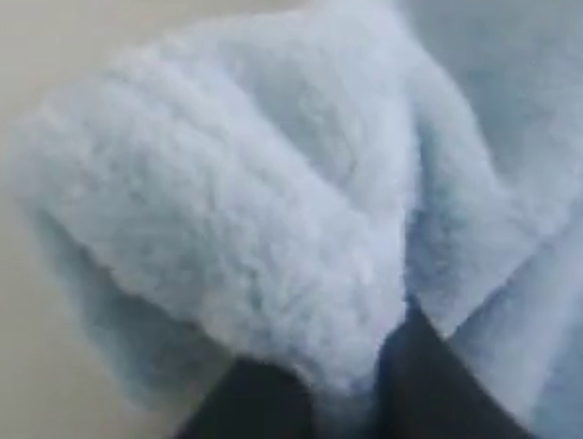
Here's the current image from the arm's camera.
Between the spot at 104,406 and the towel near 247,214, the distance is 5.4 centimetres.
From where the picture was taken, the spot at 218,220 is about 11.5 centimetres away.
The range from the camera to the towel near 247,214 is 11.4 centimetres.
